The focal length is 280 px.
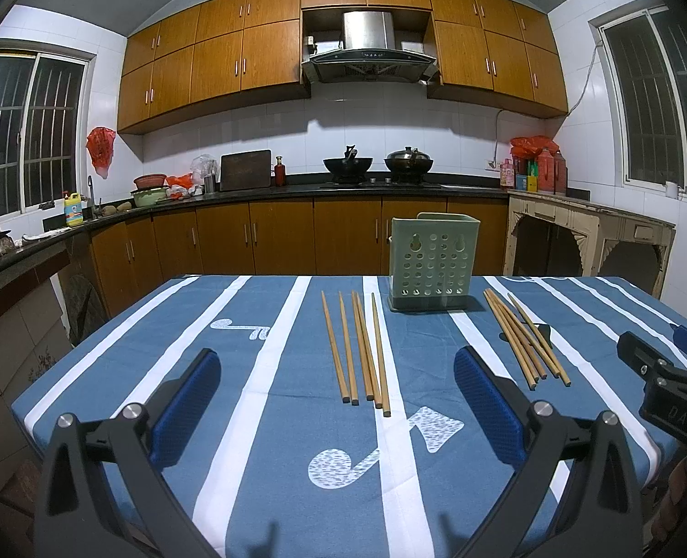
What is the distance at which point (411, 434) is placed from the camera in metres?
0.208

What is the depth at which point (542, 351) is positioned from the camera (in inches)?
11.19

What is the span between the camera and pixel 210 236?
5.251 ft

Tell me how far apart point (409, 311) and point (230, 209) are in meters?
1.434

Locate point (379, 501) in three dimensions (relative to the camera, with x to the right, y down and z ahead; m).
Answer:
(0.026, 0.155, 0.149)

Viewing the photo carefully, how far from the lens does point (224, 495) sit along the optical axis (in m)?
0.145

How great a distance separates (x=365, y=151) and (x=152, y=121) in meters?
1.747

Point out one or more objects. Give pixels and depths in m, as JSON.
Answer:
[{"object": "pale green perforated utensil holder", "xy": [434, 260], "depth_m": 0.396}]

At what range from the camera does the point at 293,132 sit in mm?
1885

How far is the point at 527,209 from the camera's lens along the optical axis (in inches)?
47.58

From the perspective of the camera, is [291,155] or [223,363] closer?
[223,363]

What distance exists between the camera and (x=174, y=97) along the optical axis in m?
1.454

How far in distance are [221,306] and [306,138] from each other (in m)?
1.820

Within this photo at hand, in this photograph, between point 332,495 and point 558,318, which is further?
point 558,318

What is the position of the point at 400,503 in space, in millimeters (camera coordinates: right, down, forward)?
(40, 156, 146)

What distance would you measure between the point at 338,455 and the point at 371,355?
0.455 feet

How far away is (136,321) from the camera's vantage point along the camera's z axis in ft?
1.213

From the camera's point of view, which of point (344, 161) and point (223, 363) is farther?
point (344, 161)
